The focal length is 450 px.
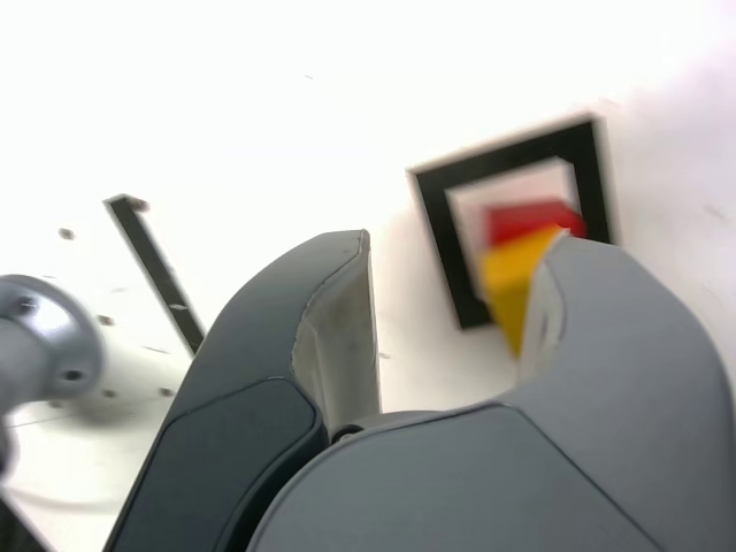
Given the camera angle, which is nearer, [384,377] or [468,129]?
[468,129]

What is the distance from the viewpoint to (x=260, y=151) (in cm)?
25.5

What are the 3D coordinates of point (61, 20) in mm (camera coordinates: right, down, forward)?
(-165, -140, 242)

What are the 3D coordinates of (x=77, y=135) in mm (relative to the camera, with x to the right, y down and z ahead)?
(-173, -85, 268)

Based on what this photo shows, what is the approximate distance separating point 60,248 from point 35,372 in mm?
87

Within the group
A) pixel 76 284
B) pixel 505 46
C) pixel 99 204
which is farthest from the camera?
pixel 76 284

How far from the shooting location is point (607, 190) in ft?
0.771

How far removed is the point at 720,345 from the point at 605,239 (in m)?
0.098

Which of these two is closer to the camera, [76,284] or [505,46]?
[505,46]

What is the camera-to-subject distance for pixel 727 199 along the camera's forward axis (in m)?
0.227

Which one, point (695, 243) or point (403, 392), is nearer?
point (695, 243)

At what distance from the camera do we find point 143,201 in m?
0.280

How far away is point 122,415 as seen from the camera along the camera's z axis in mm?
363

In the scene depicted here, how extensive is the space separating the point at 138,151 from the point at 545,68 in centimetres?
23.0

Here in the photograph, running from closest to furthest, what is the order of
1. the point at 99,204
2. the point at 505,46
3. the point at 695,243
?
the point at 505,46, the point at 695,243, the point at 99,204

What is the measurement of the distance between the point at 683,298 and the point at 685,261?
2.3 cm

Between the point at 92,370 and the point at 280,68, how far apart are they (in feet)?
0.859

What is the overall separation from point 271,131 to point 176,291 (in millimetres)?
131

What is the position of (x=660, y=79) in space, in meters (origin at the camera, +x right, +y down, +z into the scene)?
(0.140, -0.093, 0.211)

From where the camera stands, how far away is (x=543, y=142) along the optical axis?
23.0 centimetres

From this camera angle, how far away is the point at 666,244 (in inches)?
9.50

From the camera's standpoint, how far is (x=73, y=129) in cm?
26.7

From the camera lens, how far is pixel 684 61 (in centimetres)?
20.6
